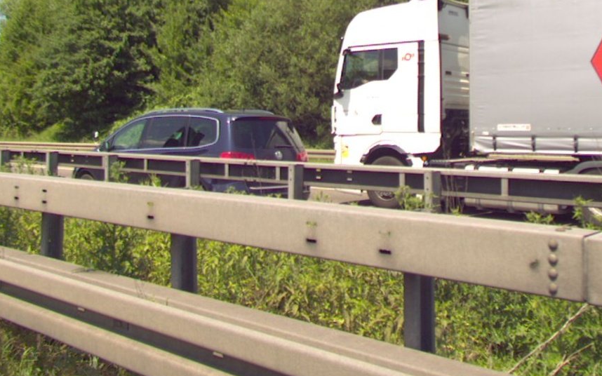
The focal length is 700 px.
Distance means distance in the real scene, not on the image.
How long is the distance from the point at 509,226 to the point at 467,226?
23.9 inches

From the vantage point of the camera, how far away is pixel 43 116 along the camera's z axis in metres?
44.0

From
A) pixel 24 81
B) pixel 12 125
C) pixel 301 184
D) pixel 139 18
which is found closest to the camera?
pixel 301 184

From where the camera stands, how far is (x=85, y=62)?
138 ft

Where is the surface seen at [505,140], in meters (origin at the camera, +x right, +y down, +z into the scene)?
(3.28, -0.74, 11.17)

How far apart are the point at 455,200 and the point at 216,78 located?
110 ft

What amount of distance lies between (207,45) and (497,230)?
30.8 metres

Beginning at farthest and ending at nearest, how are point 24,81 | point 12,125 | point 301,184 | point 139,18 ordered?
point 12,125, point 24,81, point 139,18, point 301,184

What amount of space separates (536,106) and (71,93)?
34608 mm

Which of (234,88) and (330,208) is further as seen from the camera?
(234,88)

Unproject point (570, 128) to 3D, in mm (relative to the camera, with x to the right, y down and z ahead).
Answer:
(4931, -1064, 12688)

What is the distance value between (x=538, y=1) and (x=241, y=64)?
65.5ft

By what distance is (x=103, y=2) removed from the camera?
42.0 m

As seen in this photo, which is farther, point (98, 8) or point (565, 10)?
point (98, 8)

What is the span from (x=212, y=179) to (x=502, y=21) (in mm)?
6592

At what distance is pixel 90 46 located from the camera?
138ft

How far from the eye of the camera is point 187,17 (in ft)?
134

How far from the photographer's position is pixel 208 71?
128ft

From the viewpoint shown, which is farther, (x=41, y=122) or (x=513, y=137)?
(x=41, y=122)

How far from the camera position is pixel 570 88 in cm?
1278

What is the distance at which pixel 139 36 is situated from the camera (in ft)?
136

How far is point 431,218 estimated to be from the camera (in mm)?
11678

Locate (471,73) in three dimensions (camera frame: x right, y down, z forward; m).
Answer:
(2.84, -1.85, 11.47)
